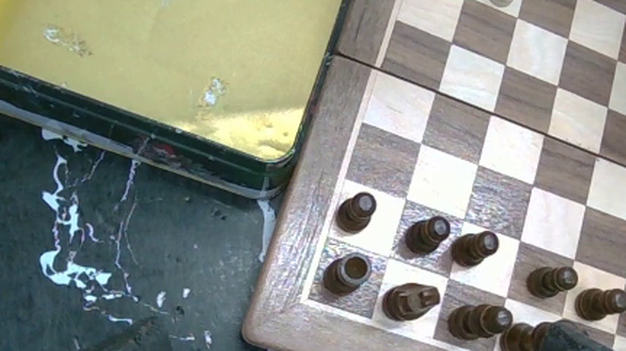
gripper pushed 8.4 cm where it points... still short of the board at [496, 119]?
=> Yes
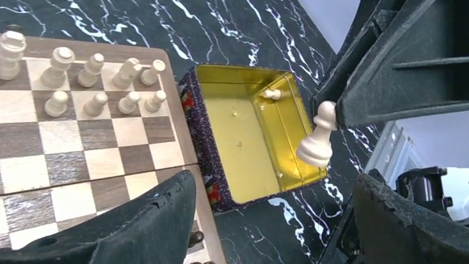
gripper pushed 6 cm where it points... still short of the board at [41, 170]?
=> Yes
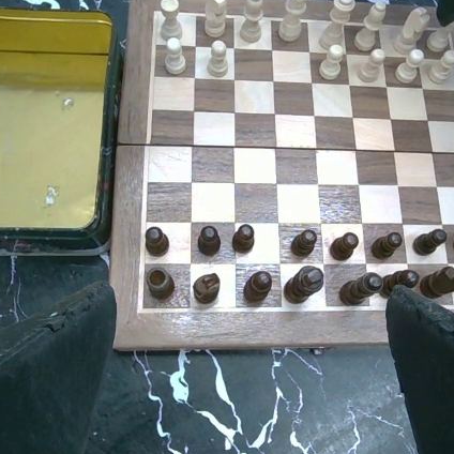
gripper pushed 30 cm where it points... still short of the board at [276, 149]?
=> No
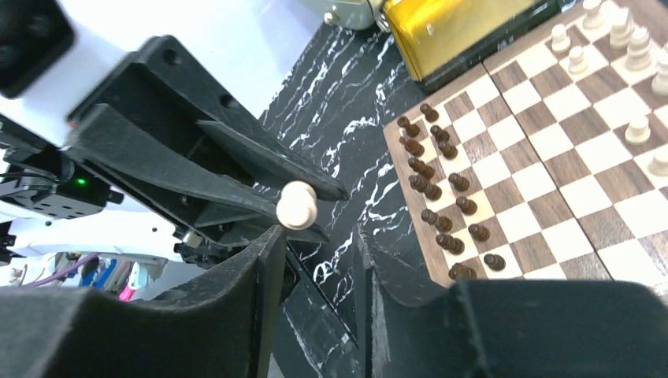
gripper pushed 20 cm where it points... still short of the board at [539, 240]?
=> No
